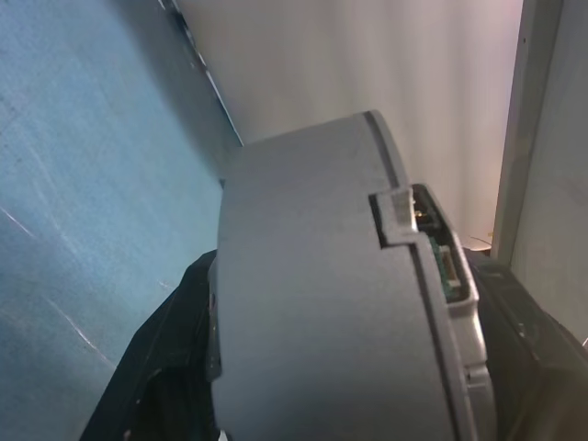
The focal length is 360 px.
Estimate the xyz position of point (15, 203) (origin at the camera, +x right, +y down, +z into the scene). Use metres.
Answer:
(-0.111, -0.008, 0.141)

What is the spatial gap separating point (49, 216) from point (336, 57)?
0.493 metres

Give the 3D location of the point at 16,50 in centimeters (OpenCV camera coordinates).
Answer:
(-13.7, -8.5, 17.5)

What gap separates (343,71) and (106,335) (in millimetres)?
518

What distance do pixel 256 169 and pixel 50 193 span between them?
13.6 cm

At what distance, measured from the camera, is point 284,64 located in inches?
21.81

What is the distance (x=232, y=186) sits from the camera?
7.1 centimetres

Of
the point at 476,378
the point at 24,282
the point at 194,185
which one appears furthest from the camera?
the point at 194,185

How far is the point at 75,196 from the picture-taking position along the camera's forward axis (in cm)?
17.8

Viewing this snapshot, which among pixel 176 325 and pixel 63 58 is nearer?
pixel 176 325

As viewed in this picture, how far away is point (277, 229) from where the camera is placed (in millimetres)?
64

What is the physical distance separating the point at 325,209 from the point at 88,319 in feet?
0.464

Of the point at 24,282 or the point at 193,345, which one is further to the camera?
the point at 24,282

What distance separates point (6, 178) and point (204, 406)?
0.435ft

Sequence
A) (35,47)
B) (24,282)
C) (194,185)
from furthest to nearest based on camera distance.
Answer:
(194,185) → (35,47) → (24,282)

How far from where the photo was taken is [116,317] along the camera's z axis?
17.6 centimetres

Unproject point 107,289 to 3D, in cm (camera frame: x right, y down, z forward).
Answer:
(-9.2, 3.3, 17.7)

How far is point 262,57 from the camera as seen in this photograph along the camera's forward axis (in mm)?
541

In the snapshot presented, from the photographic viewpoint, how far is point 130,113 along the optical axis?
0.896ft

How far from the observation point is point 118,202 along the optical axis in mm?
215

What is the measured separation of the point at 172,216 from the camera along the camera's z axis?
0.937 feet

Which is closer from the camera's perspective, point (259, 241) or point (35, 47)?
point (259, 241)
